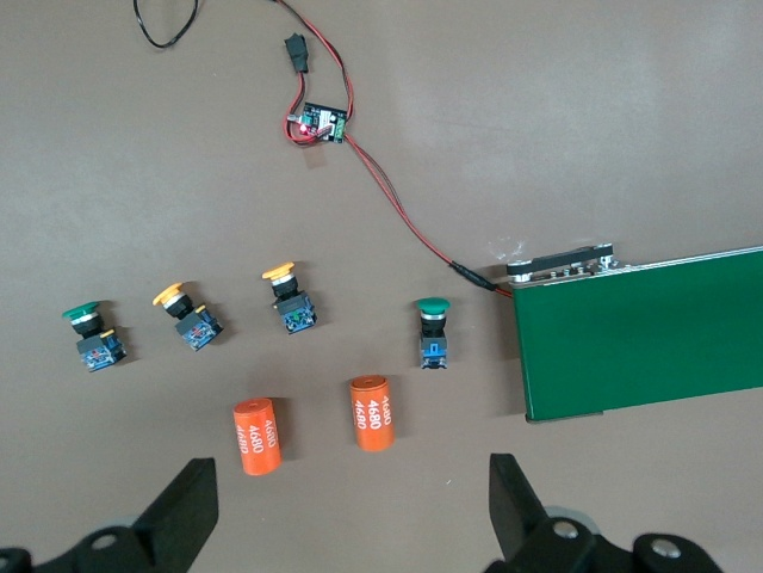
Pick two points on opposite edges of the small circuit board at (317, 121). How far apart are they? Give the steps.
Real span ~ 4.9 cm
Edge pixels: (301, 118), (344, 127)
Apparent span = sqrt((344 - 301)**2 + (127 - 118)**2) = 44 px
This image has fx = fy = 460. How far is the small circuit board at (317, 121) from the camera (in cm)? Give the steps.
Depth = focal length * real span / apparent span = 460 * 4.9 / 44 = 51.2 cm
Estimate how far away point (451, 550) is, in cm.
61.2
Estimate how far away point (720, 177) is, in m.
0.521
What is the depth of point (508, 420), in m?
0.579
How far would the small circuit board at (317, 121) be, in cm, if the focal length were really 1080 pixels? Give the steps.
Depth = focal length * real span / apparent span = 1080 * 4.9 / 44 = 120.3 cm
